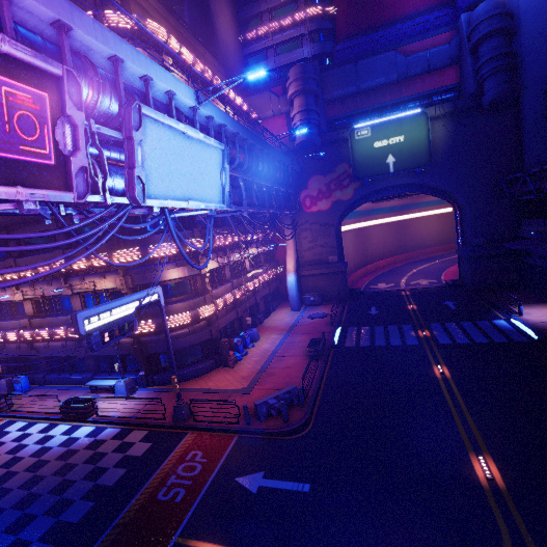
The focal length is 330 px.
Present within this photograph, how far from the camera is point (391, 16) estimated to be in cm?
4290

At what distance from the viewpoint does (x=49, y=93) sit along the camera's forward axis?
7221mm

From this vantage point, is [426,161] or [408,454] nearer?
[408,454]

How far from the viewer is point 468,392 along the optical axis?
55.7ft

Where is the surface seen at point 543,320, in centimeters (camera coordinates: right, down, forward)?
(1887, 330, 2473)

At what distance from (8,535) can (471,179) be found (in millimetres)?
41500

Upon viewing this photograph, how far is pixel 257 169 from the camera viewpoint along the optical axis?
2379 cm

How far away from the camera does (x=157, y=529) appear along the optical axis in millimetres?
10871

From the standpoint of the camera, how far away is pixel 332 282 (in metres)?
39.1

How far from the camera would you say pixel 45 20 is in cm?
796

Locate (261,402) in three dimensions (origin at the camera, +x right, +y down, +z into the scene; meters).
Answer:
(-0.67, 6.38, 16.38)

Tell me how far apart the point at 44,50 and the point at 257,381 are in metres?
18.4

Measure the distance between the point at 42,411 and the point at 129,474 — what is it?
11020 mm

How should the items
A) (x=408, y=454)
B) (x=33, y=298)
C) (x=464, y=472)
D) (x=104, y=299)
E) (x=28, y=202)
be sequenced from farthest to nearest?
(x=33, y=298) → (x=104, y=299) → (x=408, y=454) → (x=464, y=472) → (x=28, y=202)

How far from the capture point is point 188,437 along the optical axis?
629 inches

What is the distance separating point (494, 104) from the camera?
101 feet

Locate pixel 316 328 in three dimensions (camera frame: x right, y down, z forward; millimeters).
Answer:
(3698, 4930, 29984)

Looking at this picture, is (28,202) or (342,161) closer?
(28,202)

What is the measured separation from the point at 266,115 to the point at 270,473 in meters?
38.3

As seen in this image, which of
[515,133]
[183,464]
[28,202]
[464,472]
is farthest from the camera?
[515,133]

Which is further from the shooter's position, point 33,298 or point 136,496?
point 33,298

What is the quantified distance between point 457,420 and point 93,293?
22701 millimetres

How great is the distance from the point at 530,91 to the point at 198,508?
40.0 metres
